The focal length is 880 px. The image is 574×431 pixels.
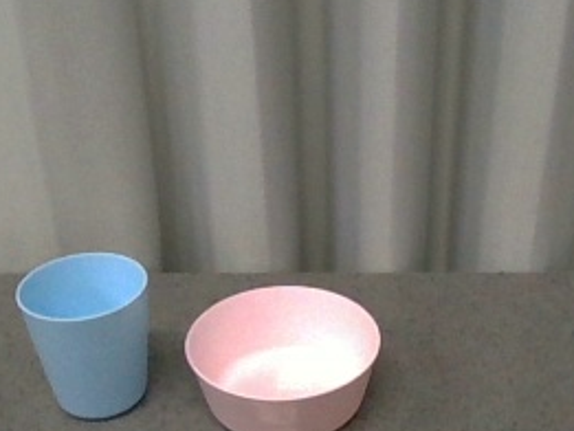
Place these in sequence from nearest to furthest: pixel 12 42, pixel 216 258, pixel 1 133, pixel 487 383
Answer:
pixel 487 383 → pixel 12 42 → pixel 1 133 → pixel 216 258

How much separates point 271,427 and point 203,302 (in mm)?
187

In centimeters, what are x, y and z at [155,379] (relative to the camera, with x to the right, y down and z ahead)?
(-8.8, 11.0, 58.4)

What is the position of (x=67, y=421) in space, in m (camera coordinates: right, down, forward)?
(-0.137, 0.129, 0.546)

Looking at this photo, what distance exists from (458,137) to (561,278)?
139 millimetres

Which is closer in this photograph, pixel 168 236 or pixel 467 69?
pixel 467 69

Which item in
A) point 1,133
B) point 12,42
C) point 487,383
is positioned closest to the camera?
point 487,383

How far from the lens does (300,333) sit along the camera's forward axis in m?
0.594

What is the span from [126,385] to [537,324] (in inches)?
11.71

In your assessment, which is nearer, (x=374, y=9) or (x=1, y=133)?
(x=374, y=9)

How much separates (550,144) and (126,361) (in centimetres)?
34.9

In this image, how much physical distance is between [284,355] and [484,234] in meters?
0.212

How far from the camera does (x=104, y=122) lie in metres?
0.663

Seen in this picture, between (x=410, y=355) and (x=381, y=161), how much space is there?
0.157 m

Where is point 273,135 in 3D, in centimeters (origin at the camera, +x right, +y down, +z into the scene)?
(-0.9, -6.0, 67.1)

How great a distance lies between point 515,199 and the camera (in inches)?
26.80

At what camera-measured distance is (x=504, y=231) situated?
69.6 centimetres

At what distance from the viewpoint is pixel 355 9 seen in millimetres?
637

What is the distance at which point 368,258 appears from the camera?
71.6cm

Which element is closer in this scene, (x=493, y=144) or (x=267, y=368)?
(x=267, y=368)

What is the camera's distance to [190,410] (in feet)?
1.814

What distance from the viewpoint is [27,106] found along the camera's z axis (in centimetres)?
64.5

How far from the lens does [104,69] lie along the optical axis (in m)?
0.646
